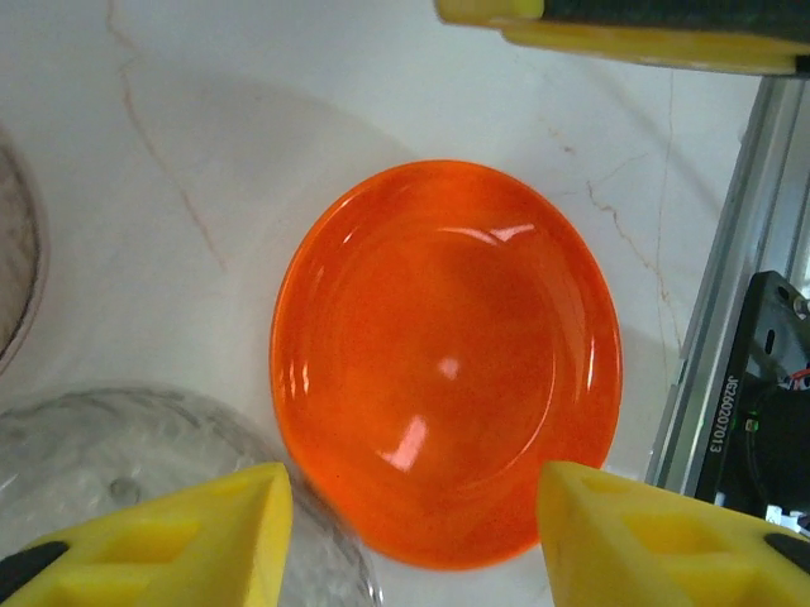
nearest to gripper (the metal rail near x=715, y=376 | the orange plate near x=446, y=362)	the orange plate
